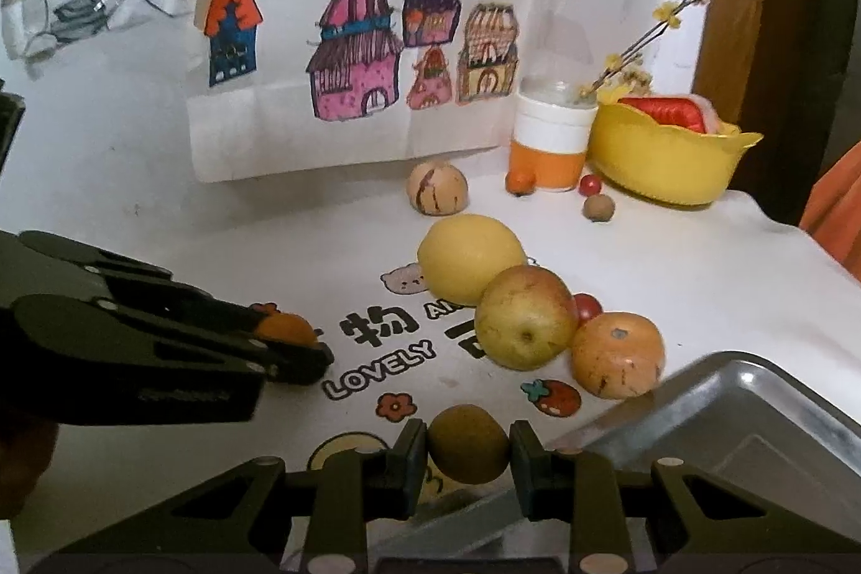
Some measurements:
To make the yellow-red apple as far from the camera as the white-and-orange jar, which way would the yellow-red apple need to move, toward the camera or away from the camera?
Away from the camera.
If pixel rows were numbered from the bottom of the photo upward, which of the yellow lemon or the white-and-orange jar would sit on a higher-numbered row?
The white-and-orange jar.
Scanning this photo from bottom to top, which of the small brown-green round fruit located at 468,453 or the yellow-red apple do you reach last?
The yellow-red apple.
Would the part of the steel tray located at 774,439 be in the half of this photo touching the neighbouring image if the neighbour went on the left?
No.
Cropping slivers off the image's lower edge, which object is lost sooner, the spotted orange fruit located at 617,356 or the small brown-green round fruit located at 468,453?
The small brown-green round fruit.
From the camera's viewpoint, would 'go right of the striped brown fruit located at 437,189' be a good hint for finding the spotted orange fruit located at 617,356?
Yes.
